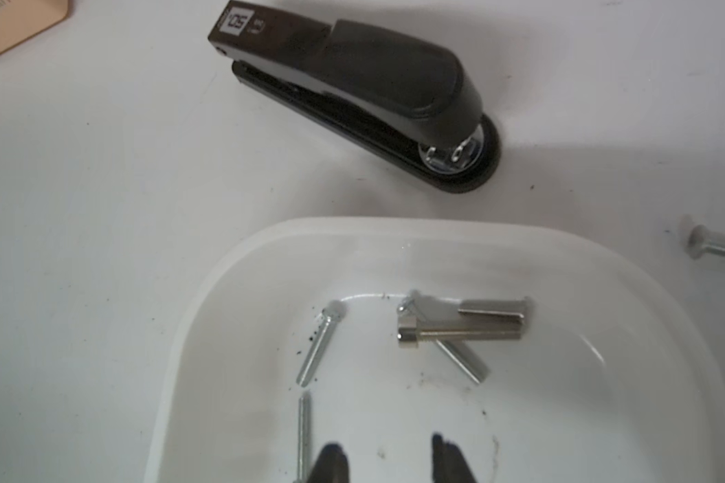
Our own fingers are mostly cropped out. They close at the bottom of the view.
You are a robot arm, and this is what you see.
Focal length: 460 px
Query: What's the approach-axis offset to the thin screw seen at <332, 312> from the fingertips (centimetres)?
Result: 9.9
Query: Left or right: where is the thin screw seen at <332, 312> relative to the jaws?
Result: left
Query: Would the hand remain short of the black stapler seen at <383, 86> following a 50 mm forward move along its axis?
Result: Yep
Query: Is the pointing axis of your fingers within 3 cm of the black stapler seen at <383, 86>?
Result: Nope
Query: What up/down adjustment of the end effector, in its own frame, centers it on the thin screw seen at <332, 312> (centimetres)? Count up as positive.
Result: -4.1
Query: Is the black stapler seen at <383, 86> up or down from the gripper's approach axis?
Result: up
